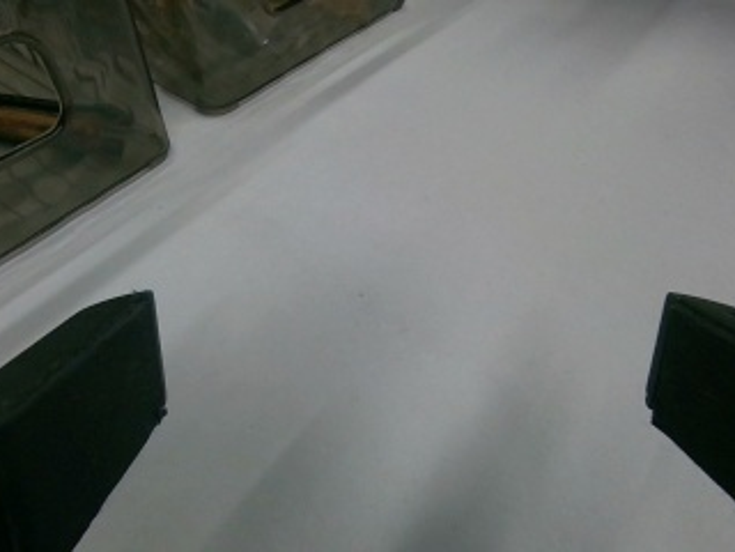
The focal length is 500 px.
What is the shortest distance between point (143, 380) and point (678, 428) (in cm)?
8.3

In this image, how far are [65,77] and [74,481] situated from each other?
12.8 cm

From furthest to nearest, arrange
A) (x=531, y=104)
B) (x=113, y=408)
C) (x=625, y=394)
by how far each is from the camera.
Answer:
(x=531, y=104) → (x=625, y=394) → (x=113, y=408)

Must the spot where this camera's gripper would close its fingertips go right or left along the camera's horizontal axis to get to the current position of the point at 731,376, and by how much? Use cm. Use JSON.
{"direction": "right", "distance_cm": 4.0}

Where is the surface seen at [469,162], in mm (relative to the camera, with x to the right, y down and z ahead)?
(42, -46, 203)

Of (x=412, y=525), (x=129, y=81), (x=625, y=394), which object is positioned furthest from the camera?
(x=129, y=81)

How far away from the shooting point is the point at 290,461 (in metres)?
0.126

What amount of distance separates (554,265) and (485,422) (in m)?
0.065

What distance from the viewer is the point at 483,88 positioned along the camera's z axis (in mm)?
237

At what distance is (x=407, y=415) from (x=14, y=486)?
9.7 cm

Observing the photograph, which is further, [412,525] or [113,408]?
[412,525]

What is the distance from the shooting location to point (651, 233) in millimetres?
184

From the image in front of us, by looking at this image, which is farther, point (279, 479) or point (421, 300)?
point (421, 300)

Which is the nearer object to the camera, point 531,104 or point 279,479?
point 279,479

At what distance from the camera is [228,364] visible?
0.142 meters

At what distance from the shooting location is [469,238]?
0.178 metres

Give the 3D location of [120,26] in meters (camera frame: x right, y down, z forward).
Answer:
(-0.077, -0.077, 0.152)

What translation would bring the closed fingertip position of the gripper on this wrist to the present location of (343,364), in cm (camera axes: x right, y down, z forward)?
(-1.6, 1.9, 3.1)

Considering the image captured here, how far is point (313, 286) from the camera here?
0.160 metres

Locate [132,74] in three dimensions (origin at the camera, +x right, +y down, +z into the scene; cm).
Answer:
(-7.8, -6.7, 16.3)

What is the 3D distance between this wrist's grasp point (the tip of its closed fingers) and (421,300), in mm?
48

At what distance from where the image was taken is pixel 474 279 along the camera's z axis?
16.6 centimetres

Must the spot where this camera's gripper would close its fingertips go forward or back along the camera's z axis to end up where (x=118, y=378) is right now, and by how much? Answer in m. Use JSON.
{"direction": "back", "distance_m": 0.040}

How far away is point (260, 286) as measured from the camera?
0.522 ft

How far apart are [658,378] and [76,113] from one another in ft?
0.556

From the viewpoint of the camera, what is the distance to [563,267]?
0.563ft

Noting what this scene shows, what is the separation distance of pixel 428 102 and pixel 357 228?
0.283ft
